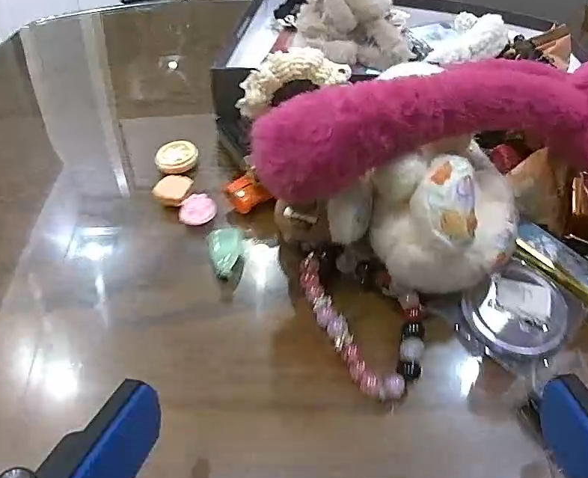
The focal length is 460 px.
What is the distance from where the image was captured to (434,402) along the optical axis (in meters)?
0.17

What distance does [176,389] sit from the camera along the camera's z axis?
17.1 cm

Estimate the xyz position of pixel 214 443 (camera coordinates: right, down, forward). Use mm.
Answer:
(-31, 75, 156)

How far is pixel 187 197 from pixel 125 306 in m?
0.07

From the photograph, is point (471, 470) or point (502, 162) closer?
point (471, 470)

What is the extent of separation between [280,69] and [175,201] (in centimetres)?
9.4

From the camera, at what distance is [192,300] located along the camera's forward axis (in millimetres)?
201

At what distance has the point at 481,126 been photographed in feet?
0.53

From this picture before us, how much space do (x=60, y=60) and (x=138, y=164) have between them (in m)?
0.23

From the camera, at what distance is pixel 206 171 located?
0.26m

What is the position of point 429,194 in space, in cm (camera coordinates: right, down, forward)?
(4.8, -1.6, 15.8)

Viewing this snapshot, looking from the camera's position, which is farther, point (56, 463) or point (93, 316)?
point (93, 316)

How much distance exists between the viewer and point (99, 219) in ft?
0.78

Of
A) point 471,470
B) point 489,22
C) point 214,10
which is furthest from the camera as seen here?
point 214,10

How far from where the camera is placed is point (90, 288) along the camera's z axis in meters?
0.20

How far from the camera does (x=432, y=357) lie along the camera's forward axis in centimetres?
17.8

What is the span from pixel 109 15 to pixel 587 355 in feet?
1.91

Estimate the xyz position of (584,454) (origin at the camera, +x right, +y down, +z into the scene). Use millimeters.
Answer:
(59, 46, 74)

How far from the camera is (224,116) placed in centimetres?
27.7

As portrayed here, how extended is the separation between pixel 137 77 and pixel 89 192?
0.484ft

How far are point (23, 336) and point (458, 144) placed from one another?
20.9cm

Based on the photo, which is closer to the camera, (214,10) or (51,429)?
(51,429)

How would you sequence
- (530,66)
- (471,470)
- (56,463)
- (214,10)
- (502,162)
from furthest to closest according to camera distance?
(214,10)
(502,162)
(530,66)
(471,470)
(56,463)
